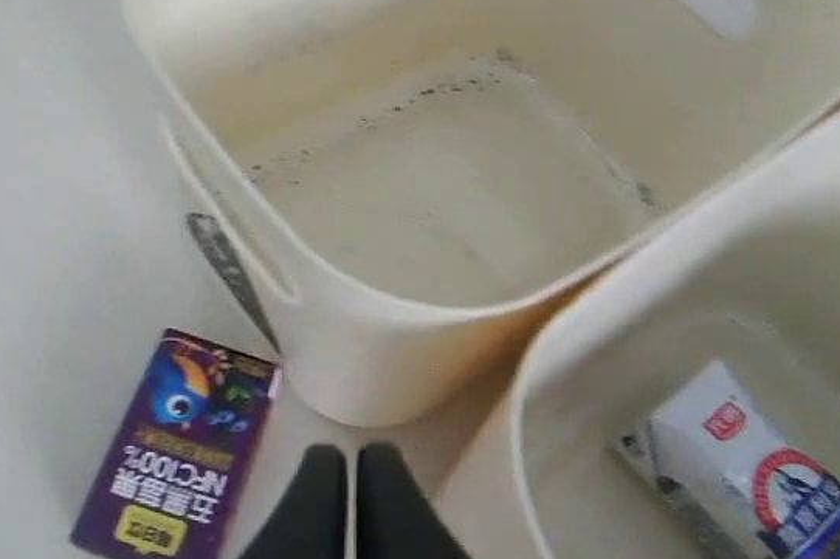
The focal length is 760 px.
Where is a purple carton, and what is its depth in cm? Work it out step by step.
Position in the image: (171, 479)
Opposite edges: (116, 436), (244, 479)
Size in the image = √((244 − 116)² + (479 − 436)²) = 135 px
Physical size ≈ 5.0 cm
Depth = focal length × physical size / size in the image = 760 × 5.0 / 135 = 28.1 cm
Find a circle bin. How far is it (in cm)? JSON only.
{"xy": [422, 140], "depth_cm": 40.7}
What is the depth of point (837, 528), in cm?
28.3
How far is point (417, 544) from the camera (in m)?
0.086
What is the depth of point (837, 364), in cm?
36.3
